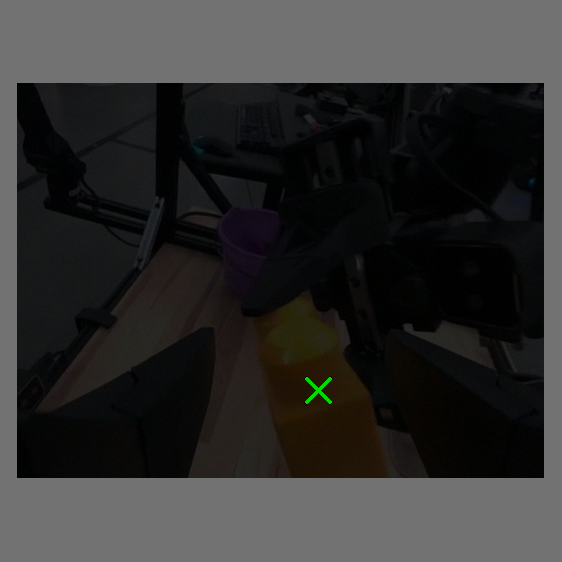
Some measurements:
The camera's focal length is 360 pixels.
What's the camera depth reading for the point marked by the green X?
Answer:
Roughly 0.109 m from the viewpoint.
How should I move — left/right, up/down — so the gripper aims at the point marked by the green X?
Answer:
0.004 m right and 0.013 m down, then it's aligned.
